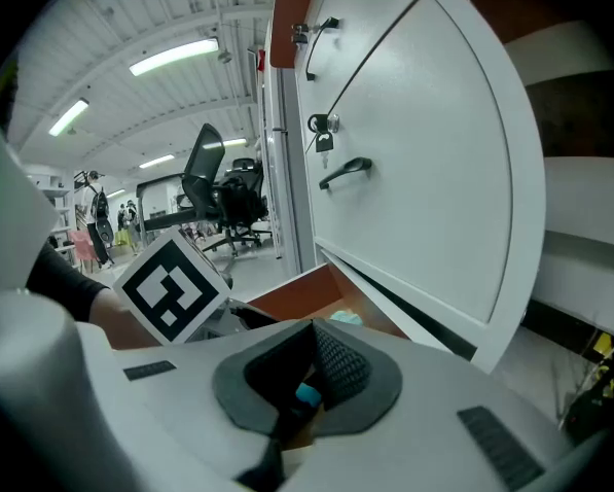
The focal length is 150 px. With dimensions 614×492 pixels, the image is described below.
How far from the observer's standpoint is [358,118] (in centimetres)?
10.9

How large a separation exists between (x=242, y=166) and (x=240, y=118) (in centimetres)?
234.3

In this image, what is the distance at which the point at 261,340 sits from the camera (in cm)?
7.6

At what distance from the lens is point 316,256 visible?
1.098 ft

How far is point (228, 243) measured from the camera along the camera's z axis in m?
1.603

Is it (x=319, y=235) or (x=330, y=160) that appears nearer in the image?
(x=330, y=160)

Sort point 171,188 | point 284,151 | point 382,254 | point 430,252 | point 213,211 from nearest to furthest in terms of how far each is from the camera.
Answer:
point 430,252, point 382,254, point 284,151, point 213,211, point 171,188

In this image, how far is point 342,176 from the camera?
16.2 cm

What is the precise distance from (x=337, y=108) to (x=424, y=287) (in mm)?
191

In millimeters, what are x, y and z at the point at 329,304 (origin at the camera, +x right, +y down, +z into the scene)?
(52, 134, 343)

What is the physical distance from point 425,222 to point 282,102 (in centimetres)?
75.1

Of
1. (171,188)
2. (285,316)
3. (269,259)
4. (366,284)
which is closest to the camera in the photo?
(366,284)

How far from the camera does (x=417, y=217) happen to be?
0.081m

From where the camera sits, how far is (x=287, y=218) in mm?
617

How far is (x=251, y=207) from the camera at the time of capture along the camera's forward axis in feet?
5.423

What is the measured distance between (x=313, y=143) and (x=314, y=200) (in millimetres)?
102

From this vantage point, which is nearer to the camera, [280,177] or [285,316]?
[285,316]

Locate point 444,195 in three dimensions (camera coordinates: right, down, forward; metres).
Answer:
(0.069, -0.025, 0.060)

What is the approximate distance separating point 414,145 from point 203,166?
118.2cm

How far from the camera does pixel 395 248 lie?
0.347 feet

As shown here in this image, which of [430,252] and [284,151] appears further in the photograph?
[284,151]

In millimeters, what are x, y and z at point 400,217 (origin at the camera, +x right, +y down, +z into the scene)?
(64, -19, 95)

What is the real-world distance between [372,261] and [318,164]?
0.583 ft
